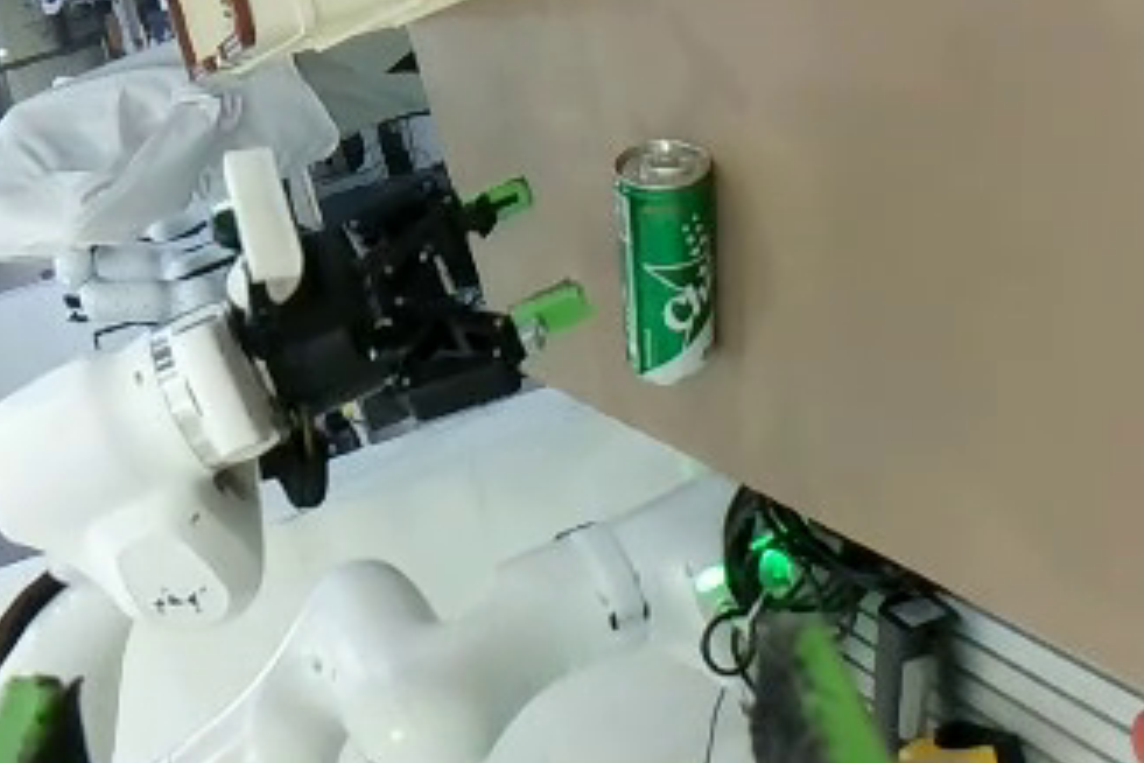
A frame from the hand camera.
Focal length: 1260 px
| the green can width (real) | 48 millimetres. |
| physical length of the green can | 138 millimetres. |
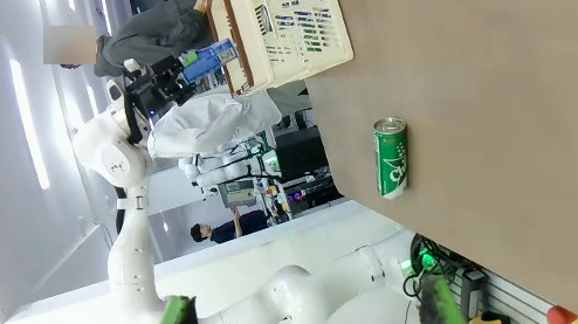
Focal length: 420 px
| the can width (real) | 50 millimetres. |
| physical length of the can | 137 millimetres. |
